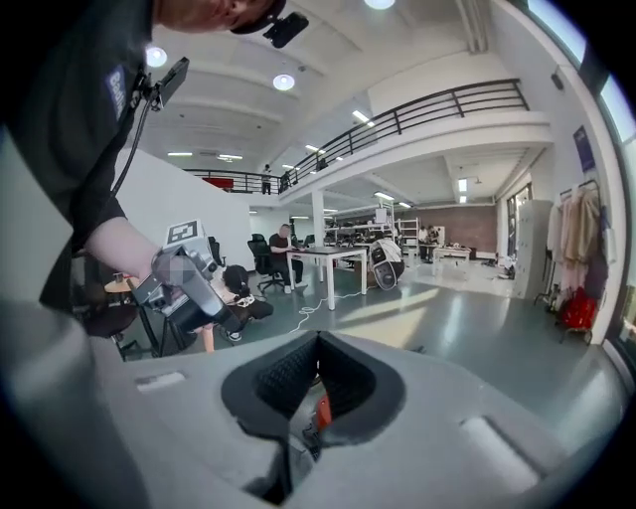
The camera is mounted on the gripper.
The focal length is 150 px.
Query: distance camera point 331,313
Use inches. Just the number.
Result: 65.5
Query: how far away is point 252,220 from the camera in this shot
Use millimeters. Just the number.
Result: 5565
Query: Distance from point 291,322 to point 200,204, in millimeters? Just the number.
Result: 3536
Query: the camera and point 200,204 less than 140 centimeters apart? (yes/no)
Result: No.
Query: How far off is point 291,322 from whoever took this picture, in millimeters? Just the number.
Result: 1519
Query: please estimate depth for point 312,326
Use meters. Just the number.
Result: 1.429
